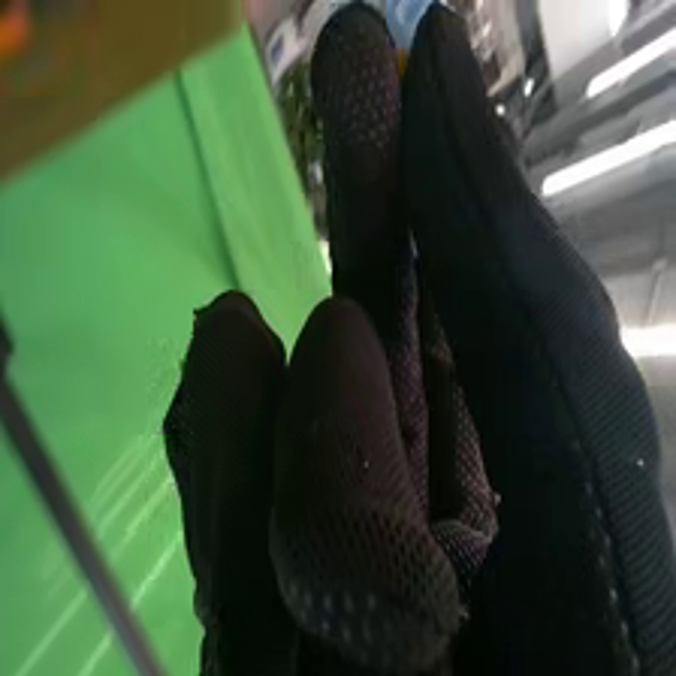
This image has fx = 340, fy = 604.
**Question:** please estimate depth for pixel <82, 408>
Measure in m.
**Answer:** 0.935 meters or so.

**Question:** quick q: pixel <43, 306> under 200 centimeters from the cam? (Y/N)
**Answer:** Y

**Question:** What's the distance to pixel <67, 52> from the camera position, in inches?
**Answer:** Maybe 9.8 inches.

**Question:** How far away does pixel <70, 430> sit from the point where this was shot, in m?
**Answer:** The depth is 0.916 meters.

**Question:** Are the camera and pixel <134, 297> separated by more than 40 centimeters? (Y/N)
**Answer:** Y

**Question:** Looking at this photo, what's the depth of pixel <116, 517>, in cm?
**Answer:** Approximately 96.5 centimeters.

